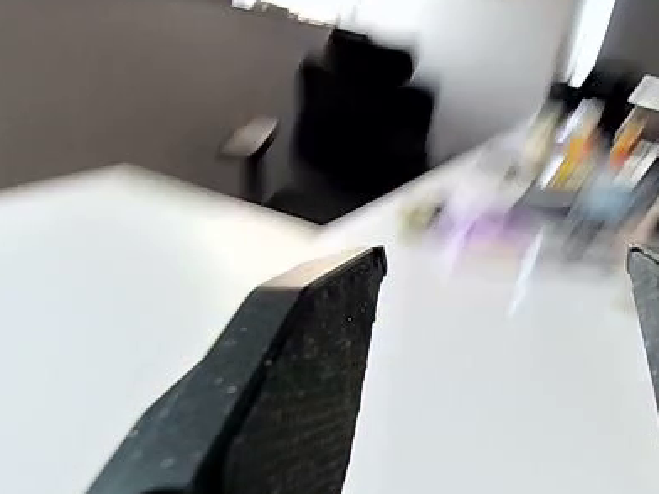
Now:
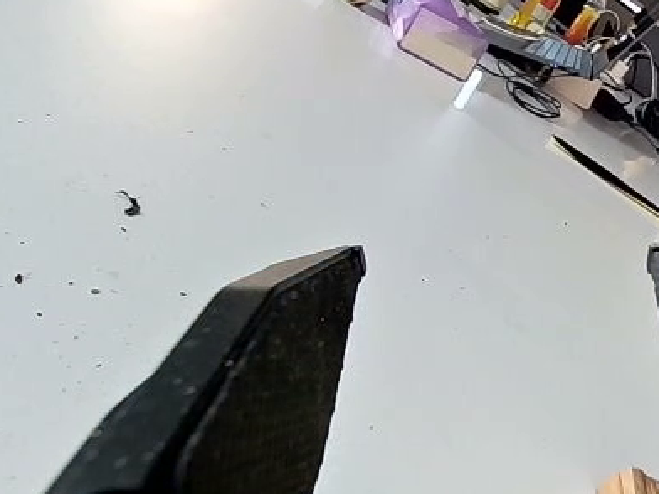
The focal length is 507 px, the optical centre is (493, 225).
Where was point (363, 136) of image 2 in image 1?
[424, 412]
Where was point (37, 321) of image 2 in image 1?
out of view
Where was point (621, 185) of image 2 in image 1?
out of view
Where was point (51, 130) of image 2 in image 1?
out of view
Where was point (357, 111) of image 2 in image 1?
[416, 383]
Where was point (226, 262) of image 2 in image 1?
out of view
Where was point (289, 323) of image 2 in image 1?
on the gripper
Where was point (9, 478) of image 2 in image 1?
out of view
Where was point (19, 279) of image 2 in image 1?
out of view
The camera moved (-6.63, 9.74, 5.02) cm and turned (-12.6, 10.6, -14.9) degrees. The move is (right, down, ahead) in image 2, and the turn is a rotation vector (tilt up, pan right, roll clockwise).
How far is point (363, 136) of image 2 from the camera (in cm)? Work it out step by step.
Match in image 1: (424, 412)
Lens distortion: small
Without the rotation = (424, 412) rotated by (12.6, -10.6, 14.9) degrees = (299, 264)
Shift in y = 264 - 136 = 128 px
Pixels from centre = 264 - 225 = 39 px
Depth = (focal length · move down - pixels from centre · move ahead) / shift = (507 · 9.74 - 39 · 5.02) / 128 = (4938.18 - 195.78) / 128 = 4742.4 / 128 = 37.0 cm
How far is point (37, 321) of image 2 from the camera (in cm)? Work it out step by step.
Match in image 1: out of view, so can't triangulate
Estimated depth ≈ 15.8 cm
